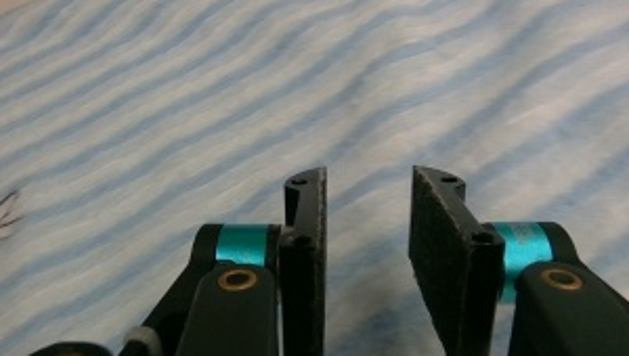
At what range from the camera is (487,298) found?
0.07m

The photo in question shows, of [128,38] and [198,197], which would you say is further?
[128,38]

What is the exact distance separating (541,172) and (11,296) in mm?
170

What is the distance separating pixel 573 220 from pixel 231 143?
4.36 inches

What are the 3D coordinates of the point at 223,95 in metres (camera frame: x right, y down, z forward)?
(-0.035, -0.032, 0.177)

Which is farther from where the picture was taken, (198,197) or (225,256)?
(198,197)

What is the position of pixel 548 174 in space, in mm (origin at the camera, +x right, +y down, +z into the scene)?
(70, -1, 134)

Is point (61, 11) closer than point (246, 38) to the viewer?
No

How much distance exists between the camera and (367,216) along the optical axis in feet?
0.45

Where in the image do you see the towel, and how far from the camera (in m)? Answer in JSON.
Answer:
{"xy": [298, 76], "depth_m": 0.174}

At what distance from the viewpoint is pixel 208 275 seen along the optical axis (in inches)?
2.69

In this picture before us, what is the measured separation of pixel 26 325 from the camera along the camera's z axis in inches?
5.48

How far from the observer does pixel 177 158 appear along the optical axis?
0.538ft

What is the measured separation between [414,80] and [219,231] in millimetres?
107

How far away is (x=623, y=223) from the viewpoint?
12.2 centimetres

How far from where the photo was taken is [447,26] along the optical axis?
0.18 m

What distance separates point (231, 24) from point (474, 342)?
17.0 cm

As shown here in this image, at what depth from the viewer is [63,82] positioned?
0.20 metres
